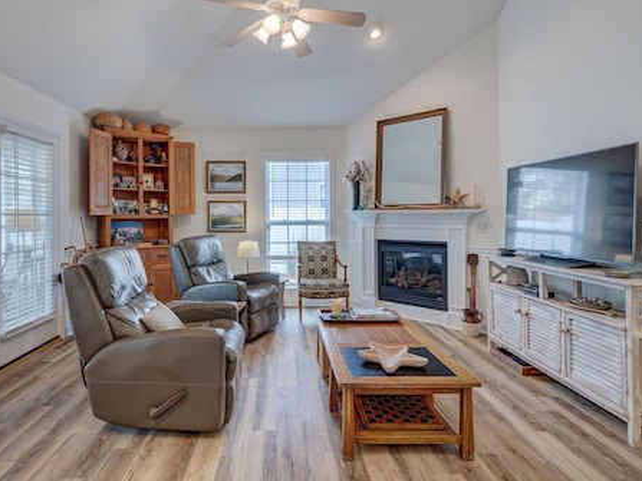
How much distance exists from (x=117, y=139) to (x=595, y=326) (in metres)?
5.06

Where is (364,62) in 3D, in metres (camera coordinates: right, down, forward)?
(0.48, -2.09, 4.42)

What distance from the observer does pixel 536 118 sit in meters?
3.64

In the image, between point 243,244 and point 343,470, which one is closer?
point 343,470

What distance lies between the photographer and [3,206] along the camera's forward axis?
115 inches

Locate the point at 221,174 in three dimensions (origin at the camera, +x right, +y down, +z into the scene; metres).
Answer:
(-1.48, -0.97, 5.39)

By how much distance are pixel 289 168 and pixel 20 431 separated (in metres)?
4.26

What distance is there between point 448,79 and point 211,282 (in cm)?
357

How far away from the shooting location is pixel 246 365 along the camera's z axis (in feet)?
10.7

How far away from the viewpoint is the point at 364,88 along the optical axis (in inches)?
190

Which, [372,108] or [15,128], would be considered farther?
[372,108]

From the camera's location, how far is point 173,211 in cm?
491

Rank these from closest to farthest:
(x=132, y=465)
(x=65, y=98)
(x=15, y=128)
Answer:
1. (x=132, y=465)
2. (x=15, y=128)
3. (x=65, y=98)

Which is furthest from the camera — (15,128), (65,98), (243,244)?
(243,244)

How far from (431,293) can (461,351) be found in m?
1.05

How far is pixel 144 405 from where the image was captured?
2.11 meters

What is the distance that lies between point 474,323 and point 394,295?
105 cm

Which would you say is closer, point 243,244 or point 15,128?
point 15,128

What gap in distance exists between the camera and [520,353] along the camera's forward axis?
3.28 m

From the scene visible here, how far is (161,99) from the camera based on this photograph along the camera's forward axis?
457 centimetres

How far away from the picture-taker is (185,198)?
5027 mm

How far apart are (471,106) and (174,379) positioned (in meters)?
4.09

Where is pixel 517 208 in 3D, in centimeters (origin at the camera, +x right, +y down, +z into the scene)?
(170, -29, 353)
